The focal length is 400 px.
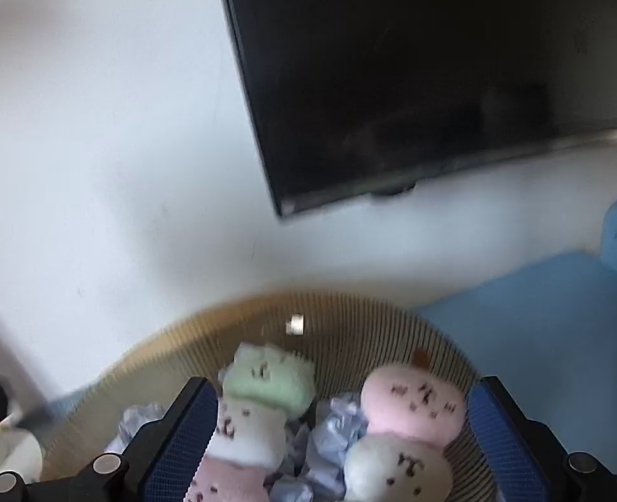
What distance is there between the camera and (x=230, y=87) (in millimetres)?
259

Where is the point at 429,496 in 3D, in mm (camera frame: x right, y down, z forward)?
(51, 107, 142)

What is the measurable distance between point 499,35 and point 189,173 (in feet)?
0.738

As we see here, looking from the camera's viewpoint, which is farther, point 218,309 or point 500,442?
point 218,309

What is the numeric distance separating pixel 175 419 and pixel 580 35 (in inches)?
11.66

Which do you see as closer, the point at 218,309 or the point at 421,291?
the point at 218,309

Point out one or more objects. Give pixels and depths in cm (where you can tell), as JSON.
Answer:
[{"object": "brown wire basket", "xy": [388, 330]}, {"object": "blue mat", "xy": [560, 330], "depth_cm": 27.9}]

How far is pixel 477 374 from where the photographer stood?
0.579 feet

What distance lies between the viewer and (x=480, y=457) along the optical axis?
0.144 m

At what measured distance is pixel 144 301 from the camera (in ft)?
1.005

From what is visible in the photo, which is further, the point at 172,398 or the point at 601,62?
the point at 172,398

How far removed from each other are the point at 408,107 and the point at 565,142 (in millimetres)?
118

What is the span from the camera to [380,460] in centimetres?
15.4

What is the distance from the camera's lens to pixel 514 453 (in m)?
0.071

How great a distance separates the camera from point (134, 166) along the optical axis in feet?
0.871

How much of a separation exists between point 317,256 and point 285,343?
7.7 cm

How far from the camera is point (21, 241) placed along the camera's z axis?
262 mm

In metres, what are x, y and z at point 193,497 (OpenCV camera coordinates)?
(-0.054, 0.108, 0.146)
